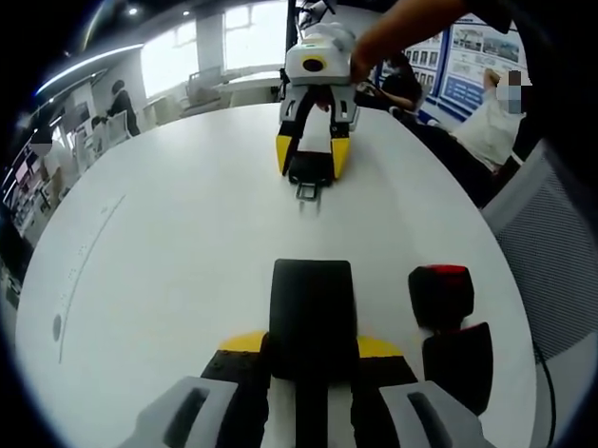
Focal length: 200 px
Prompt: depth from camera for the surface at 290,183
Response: 240 mm

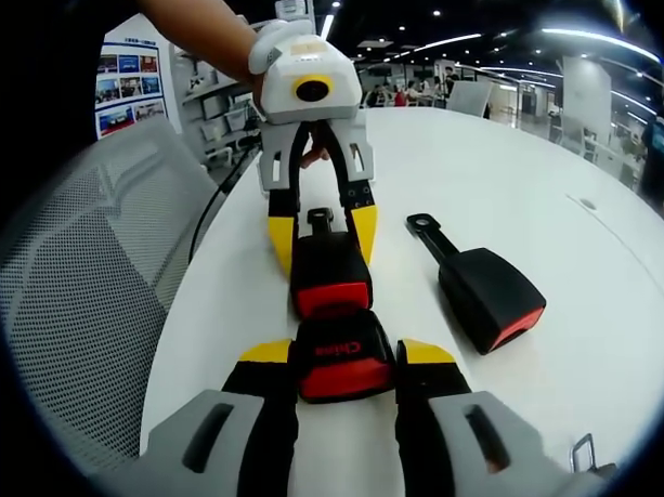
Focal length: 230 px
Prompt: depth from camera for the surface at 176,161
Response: 276 mm

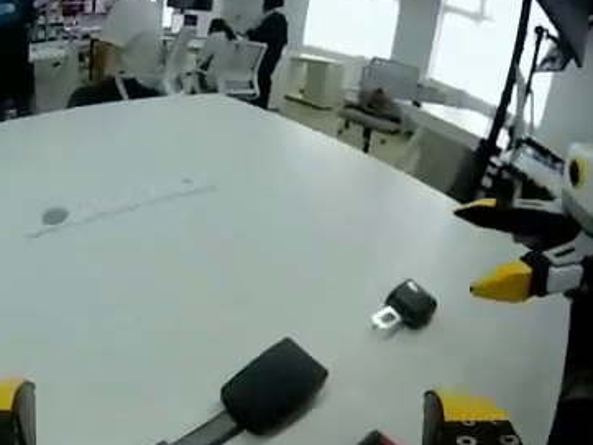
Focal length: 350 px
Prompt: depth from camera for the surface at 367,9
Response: 4753 mm

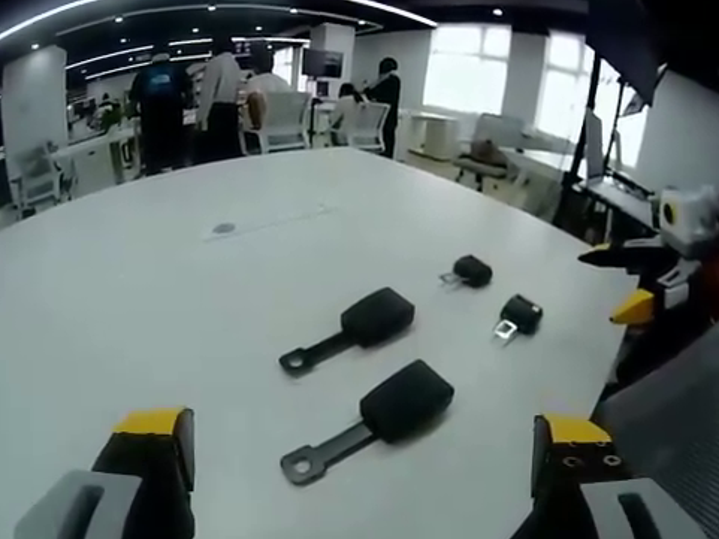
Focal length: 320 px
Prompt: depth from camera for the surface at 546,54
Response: 3498 mm

